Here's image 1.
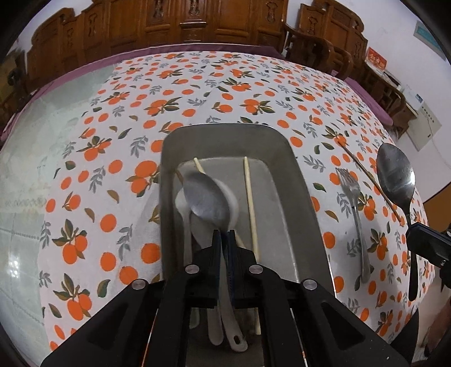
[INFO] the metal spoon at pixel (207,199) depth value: 14.6 cm.
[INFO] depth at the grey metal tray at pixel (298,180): 15.0 cm.
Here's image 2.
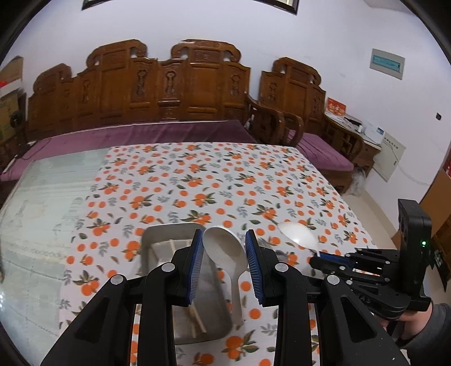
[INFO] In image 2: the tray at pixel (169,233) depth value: 31.8 cm.
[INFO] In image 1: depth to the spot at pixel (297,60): 67.1 cm.
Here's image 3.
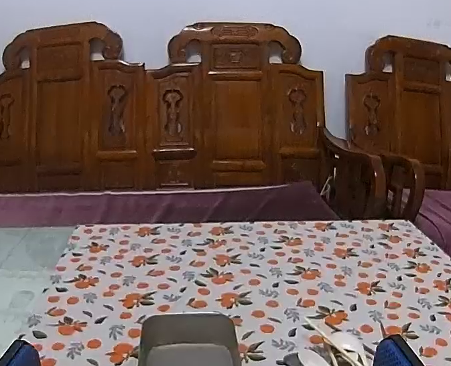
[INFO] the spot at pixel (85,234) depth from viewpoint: 90.3 cm.
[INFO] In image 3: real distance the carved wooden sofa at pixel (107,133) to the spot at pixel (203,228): 81.2 cm.
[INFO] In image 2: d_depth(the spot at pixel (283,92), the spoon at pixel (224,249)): 110.4 cm.
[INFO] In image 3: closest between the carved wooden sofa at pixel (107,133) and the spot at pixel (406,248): The spot at pixel (406,248).
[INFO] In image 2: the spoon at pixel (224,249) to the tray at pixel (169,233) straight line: 21.9 cm.
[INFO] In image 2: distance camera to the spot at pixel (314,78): 120.0 cm.
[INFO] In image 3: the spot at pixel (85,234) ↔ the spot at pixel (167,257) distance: 22.7 cm.
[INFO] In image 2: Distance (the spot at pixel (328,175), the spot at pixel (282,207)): 81.4 cm.
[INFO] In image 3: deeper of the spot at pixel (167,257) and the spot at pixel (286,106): The spot at pixel (286,106).
